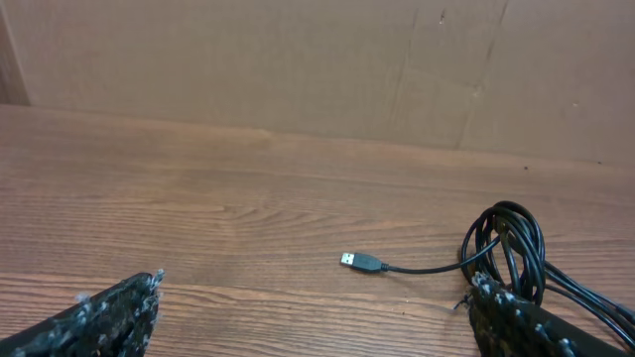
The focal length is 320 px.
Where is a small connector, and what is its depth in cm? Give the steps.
Position in the image: (364, 263)
Edge pixels: (342, 255), (386, 270)
Apparent span = sqrt((386 - 342)^2 + (270 - 255)^2) = 46 px
Actual span ≈ 4.7 cm
Depth = focal length * actual span / apparent span = 320 * 4.7 / 46 = 32.7 cm
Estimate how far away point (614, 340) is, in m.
0.29
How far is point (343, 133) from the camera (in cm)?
62.5
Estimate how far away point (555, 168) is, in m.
0.60
